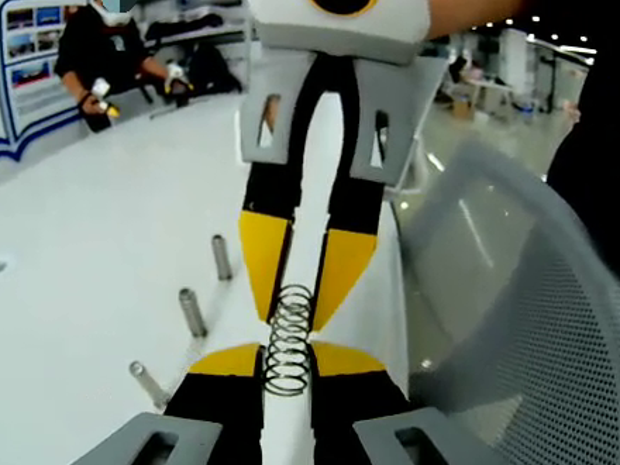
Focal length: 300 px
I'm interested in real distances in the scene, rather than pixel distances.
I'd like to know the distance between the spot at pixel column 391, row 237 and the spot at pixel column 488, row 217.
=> 15.1 cm
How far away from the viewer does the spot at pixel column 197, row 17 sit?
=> 180.8 cm
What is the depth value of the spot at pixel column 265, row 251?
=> 12.1 cm
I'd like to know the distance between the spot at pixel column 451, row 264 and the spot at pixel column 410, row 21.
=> 26.6 cm
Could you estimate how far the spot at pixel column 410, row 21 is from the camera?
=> 9.2 cm
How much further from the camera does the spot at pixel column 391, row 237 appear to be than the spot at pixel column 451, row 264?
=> 10.0 cm
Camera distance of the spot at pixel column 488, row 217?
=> 27.3 cm
